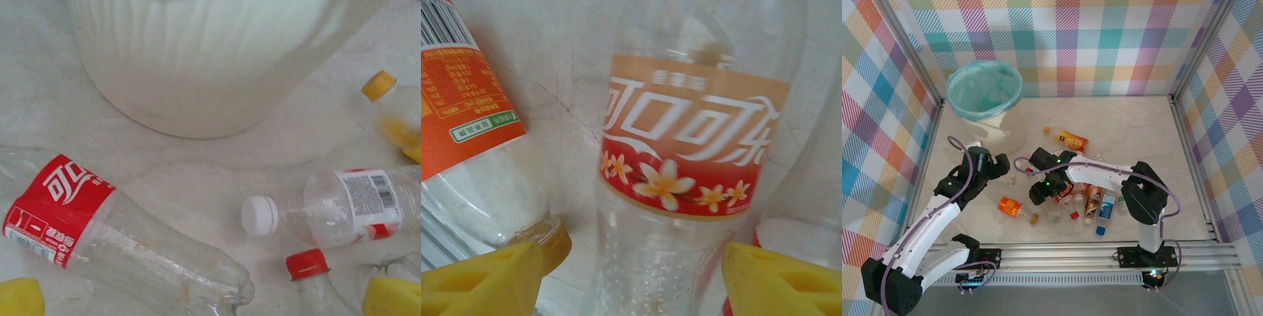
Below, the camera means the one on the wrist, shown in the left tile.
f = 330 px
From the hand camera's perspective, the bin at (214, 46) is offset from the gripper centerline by six centimetres up.
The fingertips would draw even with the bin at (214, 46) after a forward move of twelve centimetres.
